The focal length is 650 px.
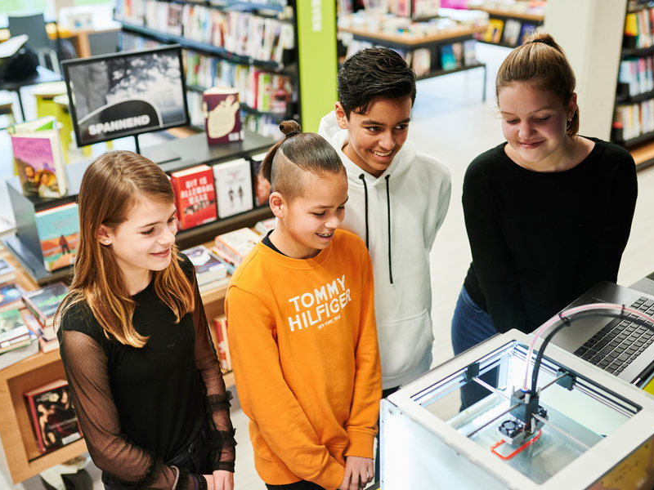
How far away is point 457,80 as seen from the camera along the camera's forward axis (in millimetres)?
8678

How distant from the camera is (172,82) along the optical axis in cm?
290

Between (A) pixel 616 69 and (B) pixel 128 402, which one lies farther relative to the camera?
(A) pixel 616 69

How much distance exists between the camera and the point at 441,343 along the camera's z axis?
341cm

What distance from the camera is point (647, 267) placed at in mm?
4040

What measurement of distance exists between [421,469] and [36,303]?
208 cm

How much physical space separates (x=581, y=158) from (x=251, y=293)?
2.83 feet

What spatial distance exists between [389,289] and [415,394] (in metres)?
0.80

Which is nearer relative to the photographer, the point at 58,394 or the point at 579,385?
the point at 579,385

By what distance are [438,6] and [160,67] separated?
5.87 meters

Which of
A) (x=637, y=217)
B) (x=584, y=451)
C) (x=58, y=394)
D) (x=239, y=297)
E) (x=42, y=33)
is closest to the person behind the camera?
(x=584, y=451)

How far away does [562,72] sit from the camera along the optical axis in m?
1.47

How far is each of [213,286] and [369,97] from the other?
160cm

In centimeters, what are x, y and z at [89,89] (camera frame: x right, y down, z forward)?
(-97, -64, 269)

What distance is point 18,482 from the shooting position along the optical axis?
8.39 feet

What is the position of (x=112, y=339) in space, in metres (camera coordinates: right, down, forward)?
(-0.47, 0.21, 1.44)

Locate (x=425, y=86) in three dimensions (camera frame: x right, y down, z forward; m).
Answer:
(1.30, -2.09, 8.50)

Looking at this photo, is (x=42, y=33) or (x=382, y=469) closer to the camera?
(x=382, y=469)

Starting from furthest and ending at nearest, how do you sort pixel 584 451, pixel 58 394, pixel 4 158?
pixel 4 158 → pixel 58 394 → pixel 584 451

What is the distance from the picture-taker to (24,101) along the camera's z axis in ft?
27.1

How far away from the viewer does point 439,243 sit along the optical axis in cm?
446

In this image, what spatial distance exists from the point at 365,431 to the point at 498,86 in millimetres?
918

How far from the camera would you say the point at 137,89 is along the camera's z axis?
9.26 ft
